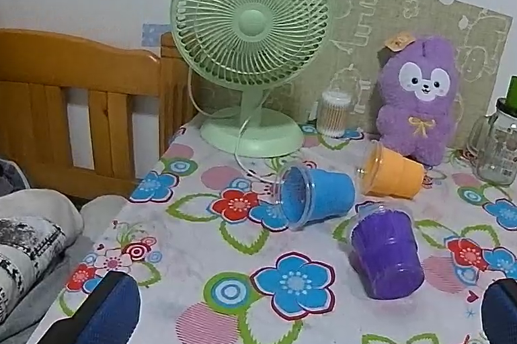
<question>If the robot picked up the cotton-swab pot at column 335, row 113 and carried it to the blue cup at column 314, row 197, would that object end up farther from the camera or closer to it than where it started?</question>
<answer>closer</answer>
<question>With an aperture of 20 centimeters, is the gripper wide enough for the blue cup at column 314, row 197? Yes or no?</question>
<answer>yes</answer>
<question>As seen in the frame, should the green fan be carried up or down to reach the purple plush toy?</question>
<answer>down</answer>
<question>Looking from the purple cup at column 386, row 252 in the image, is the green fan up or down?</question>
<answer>up</answer>
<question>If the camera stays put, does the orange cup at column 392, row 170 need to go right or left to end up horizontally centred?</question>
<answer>left</answer>
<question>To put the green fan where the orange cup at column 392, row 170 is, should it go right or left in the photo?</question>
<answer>right</answer>
